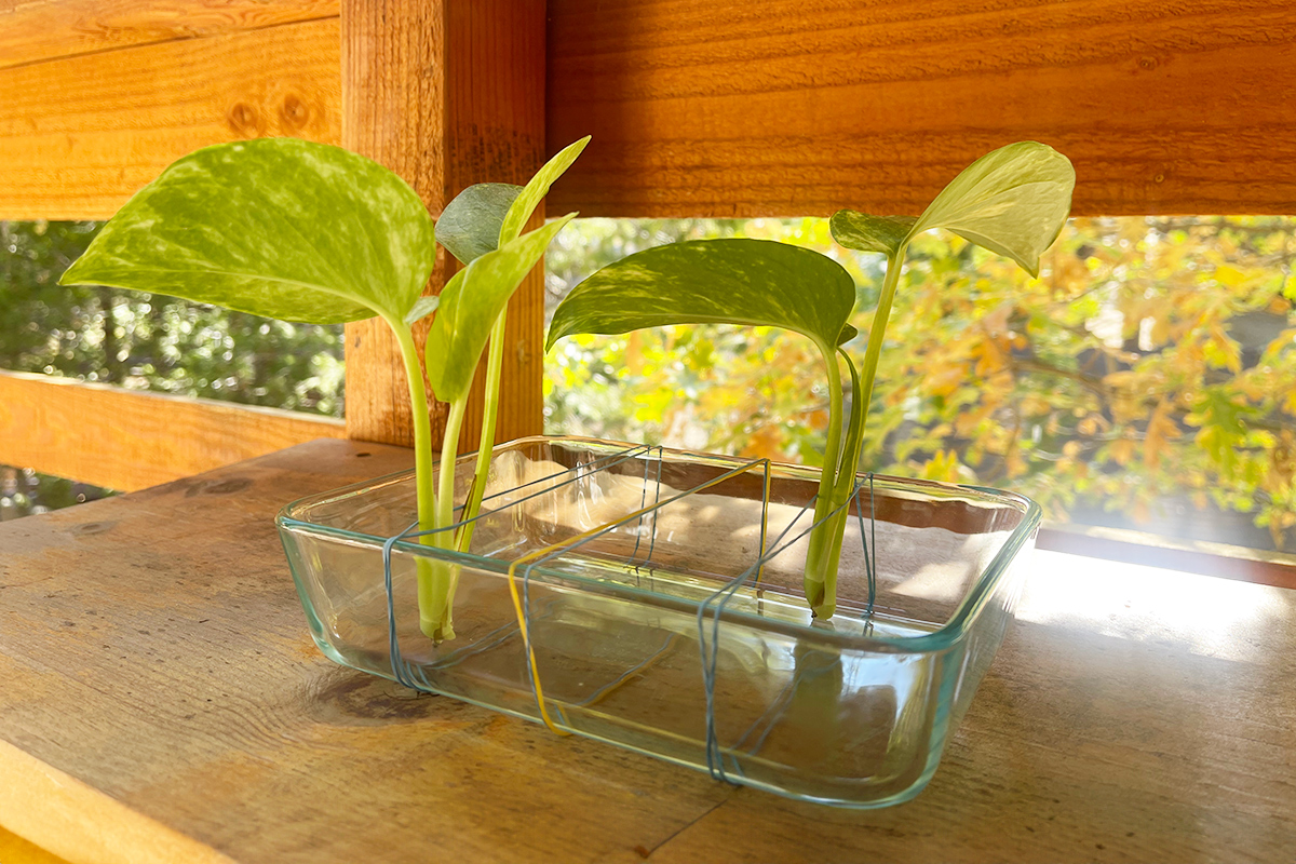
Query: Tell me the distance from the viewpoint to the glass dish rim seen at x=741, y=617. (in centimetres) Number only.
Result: 31.4
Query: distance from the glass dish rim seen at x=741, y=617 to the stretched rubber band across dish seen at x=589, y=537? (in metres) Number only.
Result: 0.062
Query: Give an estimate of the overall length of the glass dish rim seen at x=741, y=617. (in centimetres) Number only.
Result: 18.1
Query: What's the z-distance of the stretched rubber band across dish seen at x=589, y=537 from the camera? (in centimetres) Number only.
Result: 36.0
